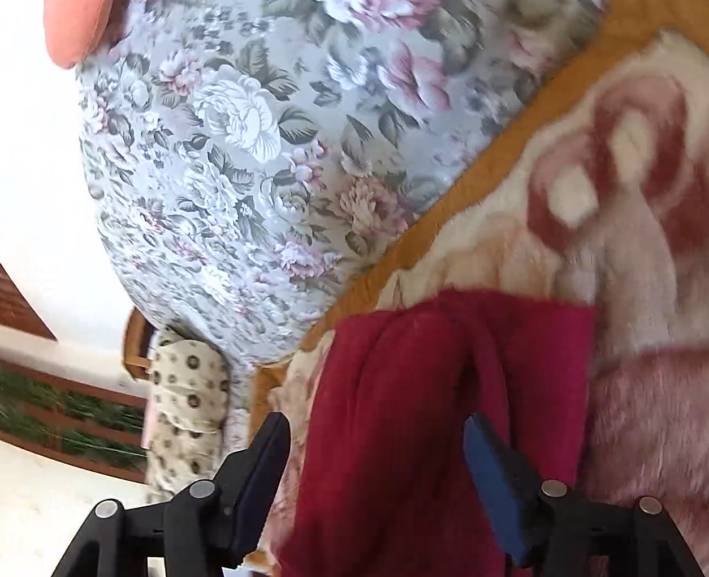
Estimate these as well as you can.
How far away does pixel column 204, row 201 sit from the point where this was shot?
Roughly 18.6 inches.

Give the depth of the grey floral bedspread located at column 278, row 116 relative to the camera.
Roughly 14.0 inches.

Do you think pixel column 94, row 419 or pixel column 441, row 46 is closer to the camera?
Pixel column 441, row 46.

